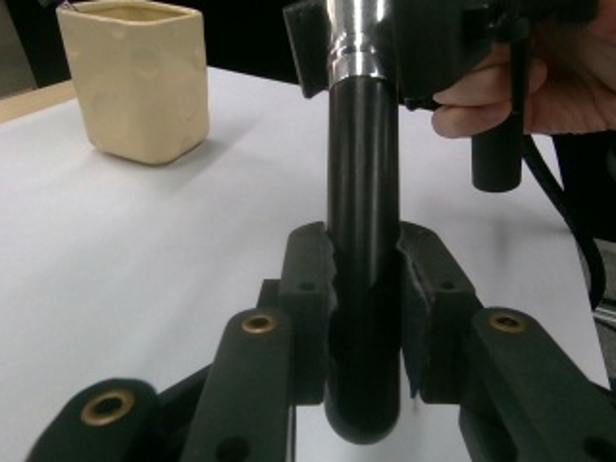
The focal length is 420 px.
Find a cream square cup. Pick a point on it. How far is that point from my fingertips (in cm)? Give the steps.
Where the fingertips would meet: pixel (355, 259), depth ≈ 11.4 cm
Cream square cup: pixel (133, 39), depth ≈ 27.6 cm
Forward = object depth - fingertip depth = 27.6 - 11.4 = 16.2 cm
Right of the fingertips ≈ -13.3 cm
Down from the fingertips ≈ -13.5 cm
Total distance = √(forward² + right² + down²) = √(16.2² + (-13.3)² + (-13.5)²) = 24.9 cm
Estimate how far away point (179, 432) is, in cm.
6.3
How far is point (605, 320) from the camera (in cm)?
105.2
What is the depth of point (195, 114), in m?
0.346
